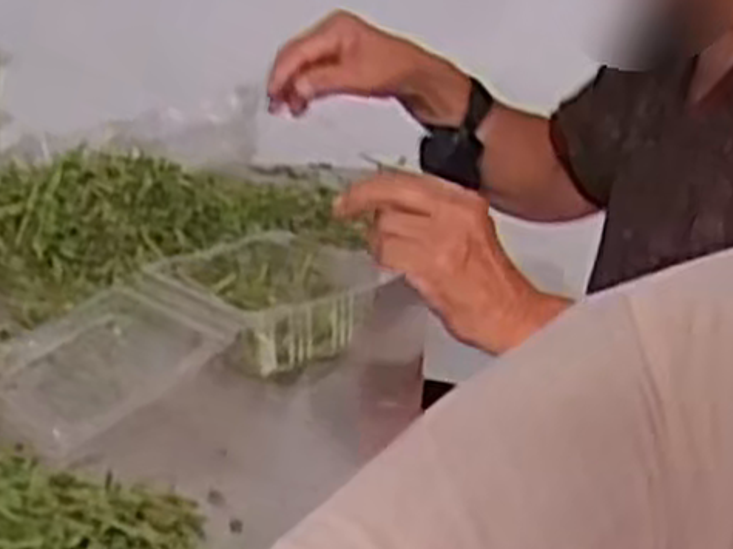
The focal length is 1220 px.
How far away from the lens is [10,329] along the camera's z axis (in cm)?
78.5

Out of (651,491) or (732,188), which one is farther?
(732,188)

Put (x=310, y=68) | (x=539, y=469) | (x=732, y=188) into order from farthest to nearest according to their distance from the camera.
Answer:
(x=310, y=68)
(x=732, y=188)
(x=539, y=469)

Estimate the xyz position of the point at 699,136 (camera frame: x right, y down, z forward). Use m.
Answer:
(0.228, -0.094, 0.827)

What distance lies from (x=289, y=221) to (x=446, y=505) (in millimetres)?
739

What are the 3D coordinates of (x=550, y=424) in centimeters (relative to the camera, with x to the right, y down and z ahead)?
(3.9, 3.2, 26.2)

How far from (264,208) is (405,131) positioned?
0.572ft

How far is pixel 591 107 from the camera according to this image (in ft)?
3.414

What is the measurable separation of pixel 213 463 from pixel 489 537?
1.281 ft

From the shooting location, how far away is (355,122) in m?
1.064

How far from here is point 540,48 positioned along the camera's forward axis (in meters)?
1.053

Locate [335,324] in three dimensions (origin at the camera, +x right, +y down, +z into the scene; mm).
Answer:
(-19, 30, 742)

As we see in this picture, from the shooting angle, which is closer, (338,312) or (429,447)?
(429,447)

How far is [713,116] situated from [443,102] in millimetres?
277

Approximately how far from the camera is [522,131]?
3.484 ft

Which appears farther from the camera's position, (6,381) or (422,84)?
(422,84)

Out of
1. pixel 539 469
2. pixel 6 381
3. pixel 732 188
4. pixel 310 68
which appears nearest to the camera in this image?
pixel 539 469

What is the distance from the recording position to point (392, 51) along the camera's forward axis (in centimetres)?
99.1

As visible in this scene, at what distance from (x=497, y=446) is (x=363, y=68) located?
0.745 meters

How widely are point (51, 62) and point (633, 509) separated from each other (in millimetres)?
1551

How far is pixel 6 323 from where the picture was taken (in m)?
0.796

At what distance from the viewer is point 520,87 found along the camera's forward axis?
1.100 m

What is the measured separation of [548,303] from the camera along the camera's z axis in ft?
2.463
